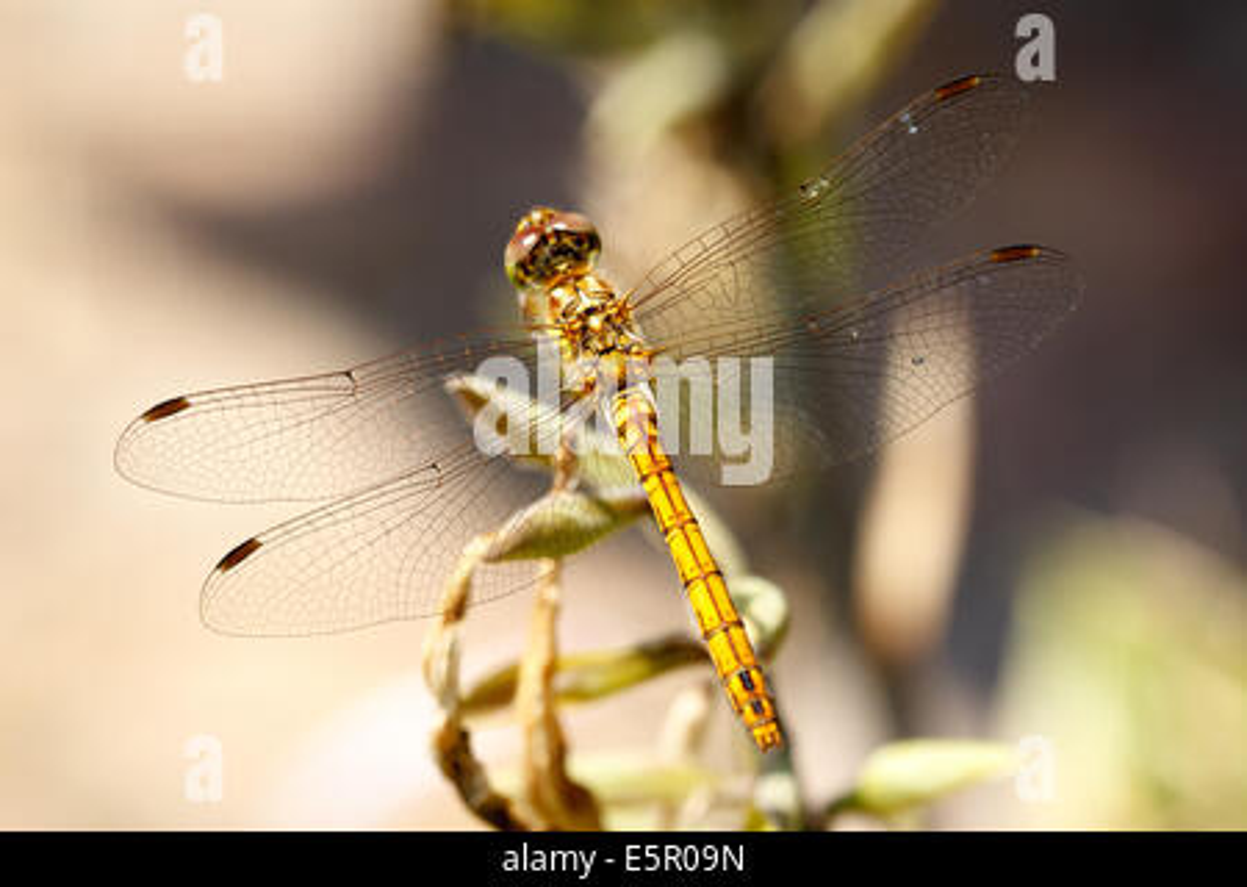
How far does the camera sit from the dragonfly?
Roughly 4.8 in.
Distance from camera to the green leaf at (591, 674): does it exceed 3 in? Write 1 for yes and 0 for no.
1
Estimate depth: the dried stem at (450, 699).
4.1 in from the camera.
Depth to point (749, 367), please.
It's about 4.7 in away.
